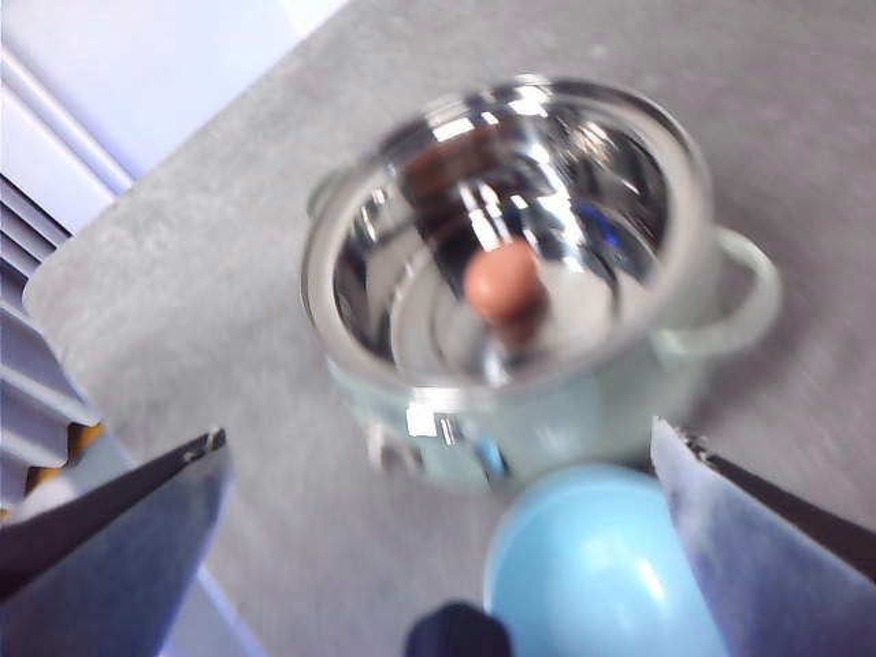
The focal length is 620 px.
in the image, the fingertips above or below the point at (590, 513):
above
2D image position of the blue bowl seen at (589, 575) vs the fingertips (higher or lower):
lower
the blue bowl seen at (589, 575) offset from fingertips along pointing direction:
6.3 inches
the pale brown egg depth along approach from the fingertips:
9.9 inches
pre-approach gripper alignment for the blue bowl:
right by 3.1 inches; down by 7.3 inches
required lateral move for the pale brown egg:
right
